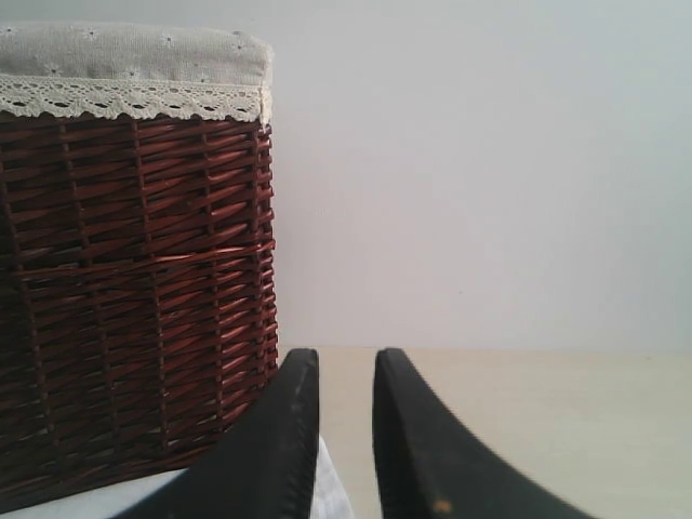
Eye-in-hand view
**What distance separates the point at <581, 424> from the camera? [centimetres] Reply in plain English.**
The range from the camera to the point at <581, 424> is 50.8 cm.

**What distance separates the point at <580, 411> from the camera? [centimetres] Reply in plain English.**
The range from the camera to the point at <580, 411> is 52.9 cm.

**What distance separates the point at <148, 261> from the camera? [centimetres] Reply in plain English.**
The range from the camera to the point at <148, 261> is 34.2 cm.

**What distance separates the point at <249, 136> from the camera? [centimetres] Reply in plain English.**
The range from the camera to the point at <249, 136> is 35.1 cm.

**What distance separates the point at <269, 81> from the camera? [centimetres] Reply in plain English.**
The range from the camera to the point at <269, 81> is 35.0 cm.

**What distance separates the point at <218, 147> from the camera? [centimetres] Reply in plain English.**
The range from the camera to the point at <218, 147> is 34.1 cm.

